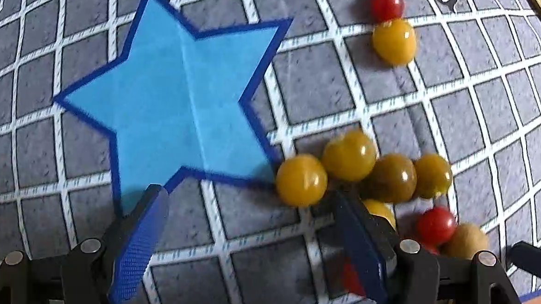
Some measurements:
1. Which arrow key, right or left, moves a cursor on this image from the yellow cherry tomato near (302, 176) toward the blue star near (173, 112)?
left
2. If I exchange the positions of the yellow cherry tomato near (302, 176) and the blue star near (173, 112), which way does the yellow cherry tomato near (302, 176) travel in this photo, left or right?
left
